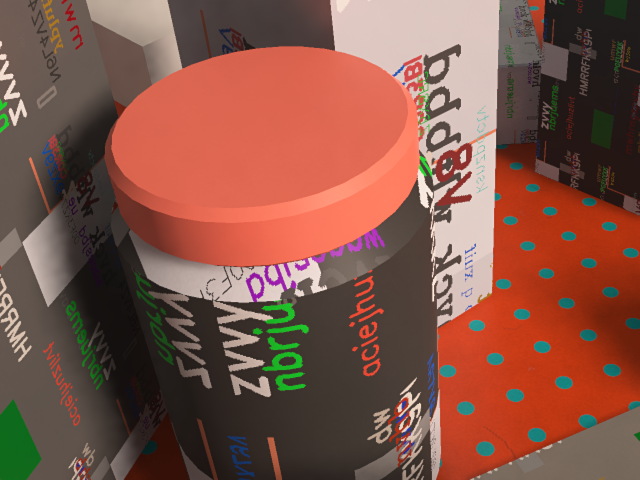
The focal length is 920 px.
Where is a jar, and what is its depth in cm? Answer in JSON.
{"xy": [284, 265], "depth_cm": 18.4}
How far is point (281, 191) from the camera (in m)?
0.178
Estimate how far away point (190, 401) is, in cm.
21.4
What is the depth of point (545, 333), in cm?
30.8
